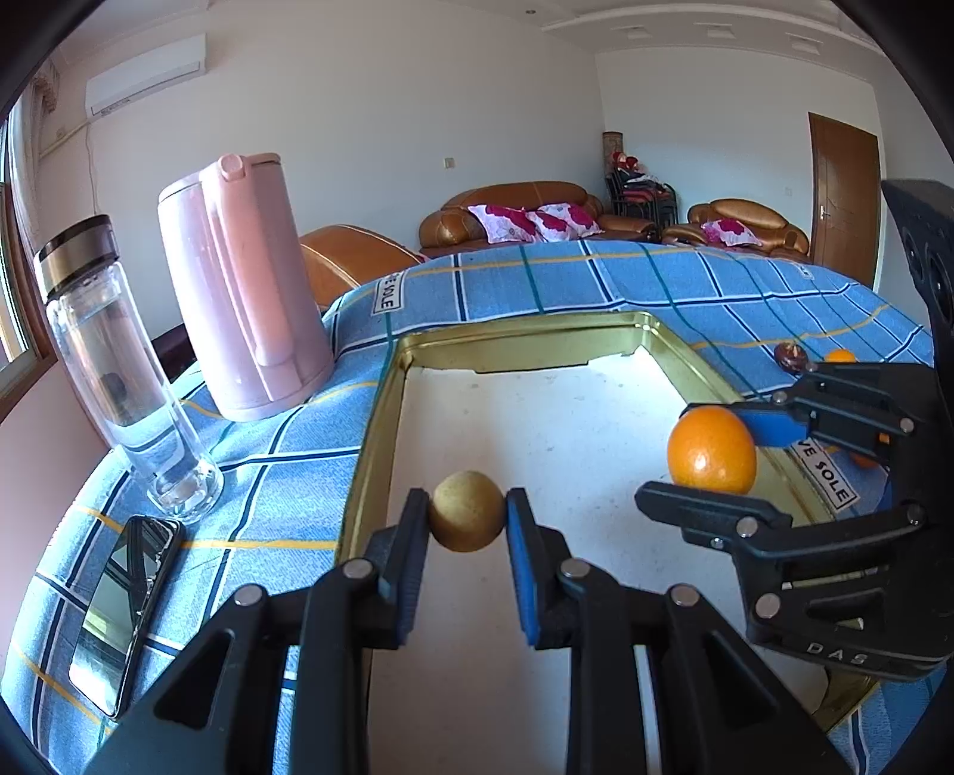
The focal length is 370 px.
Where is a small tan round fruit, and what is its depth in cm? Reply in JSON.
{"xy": [467, 517], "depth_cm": 10.5}
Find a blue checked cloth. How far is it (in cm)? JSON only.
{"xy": [597, 281], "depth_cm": 36.5}
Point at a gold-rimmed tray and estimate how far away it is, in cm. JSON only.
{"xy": [382, 406], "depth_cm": 20.2}
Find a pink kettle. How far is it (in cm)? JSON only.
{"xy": [245, 287], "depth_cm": 19.8}
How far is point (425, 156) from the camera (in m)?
2.254
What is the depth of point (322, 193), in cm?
194.5
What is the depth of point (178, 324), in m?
1.650
